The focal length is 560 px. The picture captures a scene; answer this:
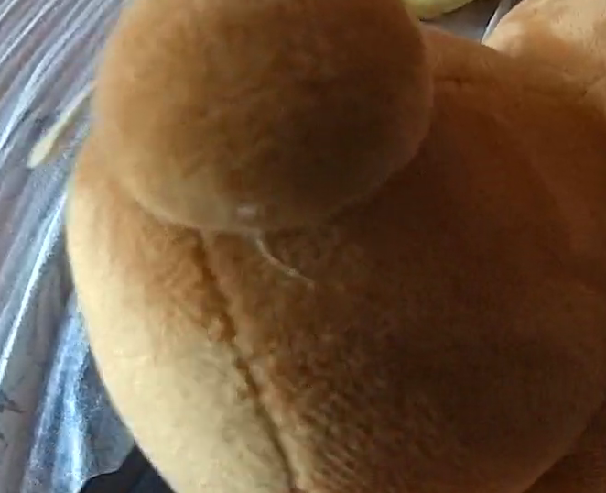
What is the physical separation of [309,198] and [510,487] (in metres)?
0.042

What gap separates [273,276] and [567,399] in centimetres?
3.8

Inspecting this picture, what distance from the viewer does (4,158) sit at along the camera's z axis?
17.5 cm

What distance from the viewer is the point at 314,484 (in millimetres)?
54

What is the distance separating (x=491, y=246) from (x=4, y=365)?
135mm

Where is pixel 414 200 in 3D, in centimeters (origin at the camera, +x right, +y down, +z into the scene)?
(1.1, -0.5, 5.6)

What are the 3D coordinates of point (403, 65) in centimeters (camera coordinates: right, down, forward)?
(0.9, -1.7, 5.0)

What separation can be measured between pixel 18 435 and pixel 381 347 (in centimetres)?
11.8

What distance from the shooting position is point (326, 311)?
0.177ft

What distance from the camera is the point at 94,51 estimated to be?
7.83 inches

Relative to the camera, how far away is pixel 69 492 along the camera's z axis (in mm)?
121

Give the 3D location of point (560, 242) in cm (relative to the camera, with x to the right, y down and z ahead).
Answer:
(3.0, -0.1, 6.1)

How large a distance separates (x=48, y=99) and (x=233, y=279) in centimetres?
17.0

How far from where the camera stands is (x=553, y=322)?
59 mm

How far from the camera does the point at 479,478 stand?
0.189ft

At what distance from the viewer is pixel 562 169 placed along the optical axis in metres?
0.064

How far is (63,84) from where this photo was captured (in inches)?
7.50
